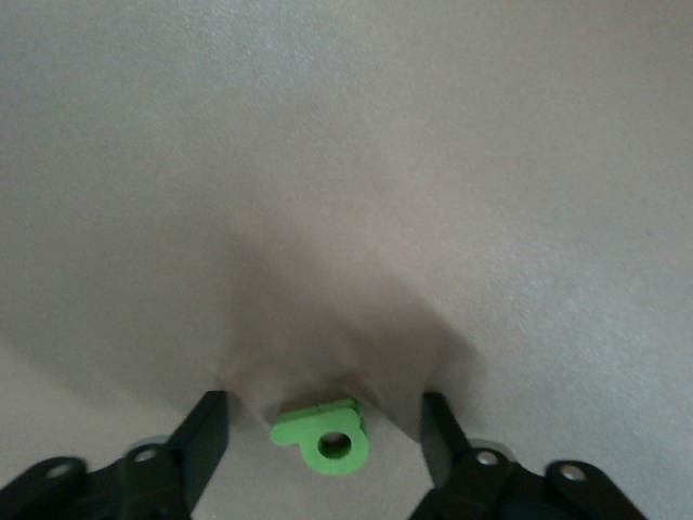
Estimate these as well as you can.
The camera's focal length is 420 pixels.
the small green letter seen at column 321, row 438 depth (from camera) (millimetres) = 147
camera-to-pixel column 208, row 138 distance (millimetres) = 137
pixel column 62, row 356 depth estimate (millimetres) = 154
